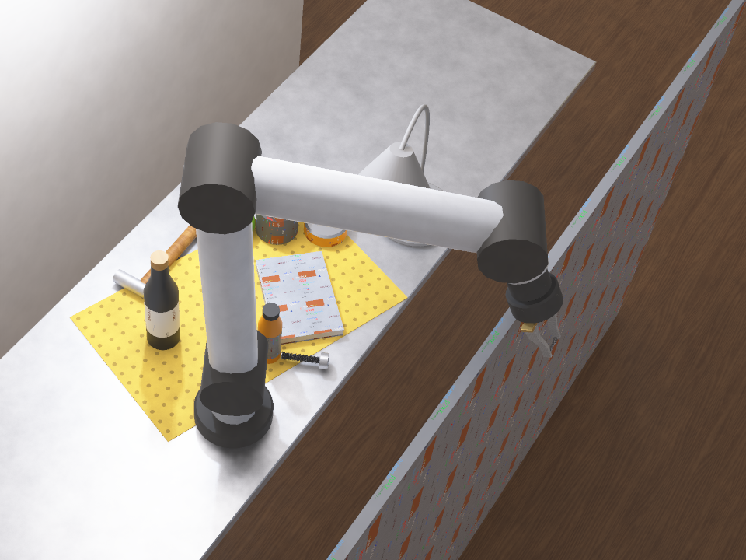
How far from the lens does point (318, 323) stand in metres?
2.400

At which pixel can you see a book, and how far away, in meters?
(301,295), 2.434 meters

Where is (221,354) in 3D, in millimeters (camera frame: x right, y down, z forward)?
(-240, 117, 2071)

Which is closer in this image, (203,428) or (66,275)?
(203,428)

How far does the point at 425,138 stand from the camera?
2.404 meters

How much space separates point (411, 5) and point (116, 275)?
101.6 cm

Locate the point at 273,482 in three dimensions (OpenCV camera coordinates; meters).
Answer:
(-0.235, 0.476, 3.080)

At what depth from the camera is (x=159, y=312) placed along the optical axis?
2.261m

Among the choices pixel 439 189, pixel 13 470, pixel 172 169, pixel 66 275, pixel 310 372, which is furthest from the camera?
pixel 172 169

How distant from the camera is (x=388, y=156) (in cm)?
220.0

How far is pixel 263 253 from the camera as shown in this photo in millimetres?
2508

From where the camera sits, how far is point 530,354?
7.837 feet

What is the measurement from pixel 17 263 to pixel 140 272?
1.374 ft

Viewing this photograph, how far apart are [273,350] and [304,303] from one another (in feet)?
0.449

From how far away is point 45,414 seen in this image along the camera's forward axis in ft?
7.391

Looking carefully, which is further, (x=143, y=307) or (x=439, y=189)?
(x=439, y=189)

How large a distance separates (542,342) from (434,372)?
128.4 cm

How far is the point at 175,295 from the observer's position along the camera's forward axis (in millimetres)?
2253

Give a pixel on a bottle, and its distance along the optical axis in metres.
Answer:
[162,305], 2.246 metres
